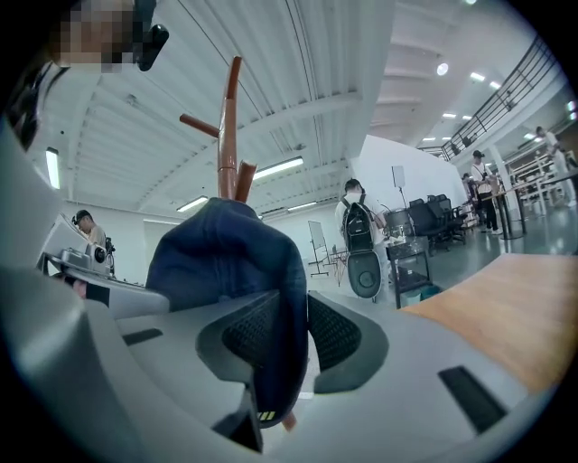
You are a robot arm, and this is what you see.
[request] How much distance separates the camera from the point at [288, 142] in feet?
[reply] ~7.7 ft
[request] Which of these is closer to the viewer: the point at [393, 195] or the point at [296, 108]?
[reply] the point at [296, 108]
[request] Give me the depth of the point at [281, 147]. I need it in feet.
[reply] ~8.1 ft
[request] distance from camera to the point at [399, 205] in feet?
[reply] ~8.6 ft
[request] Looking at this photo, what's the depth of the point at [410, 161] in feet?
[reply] ~9.3 ft
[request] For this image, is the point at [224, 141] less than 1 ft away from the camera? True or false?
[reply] true
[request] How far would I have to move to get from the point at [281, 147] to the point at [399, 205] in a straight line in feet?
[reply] ~9.5 ft
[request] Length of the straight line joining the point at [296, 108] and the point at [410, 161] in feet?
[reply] ~11.6 ft
